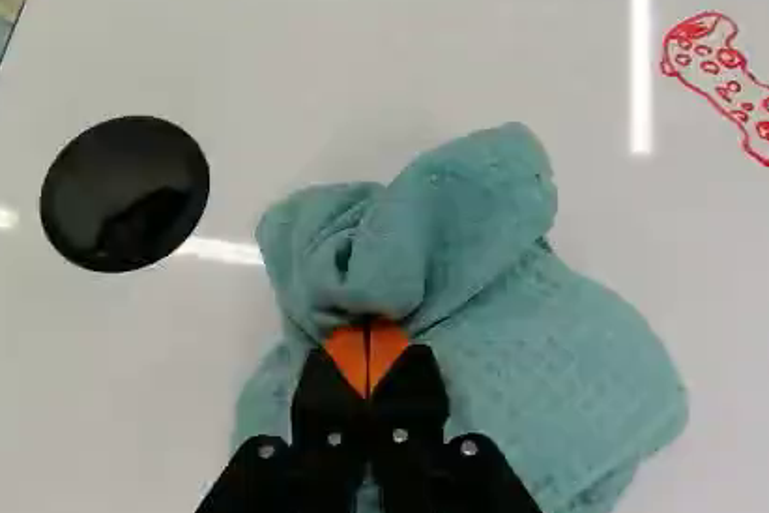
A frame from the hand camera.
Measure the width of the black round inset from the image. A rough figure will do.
Somewhere near 9 cm.
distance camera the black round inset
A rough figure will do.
Close to 24 cm.
